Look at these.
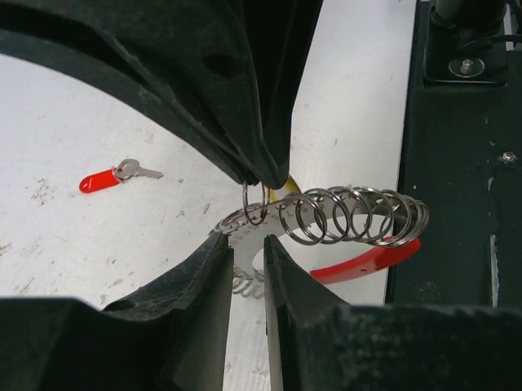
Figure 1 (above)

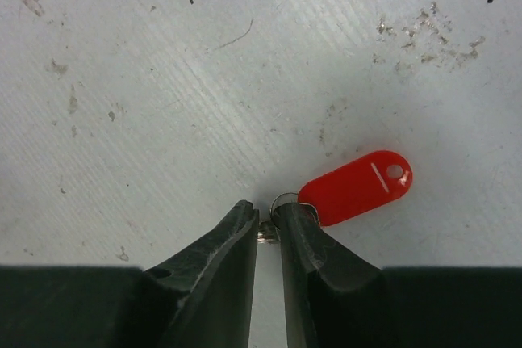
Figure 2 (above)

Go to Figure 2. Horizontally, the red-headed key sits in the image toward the right.
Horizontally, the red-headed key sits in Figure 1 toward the left.
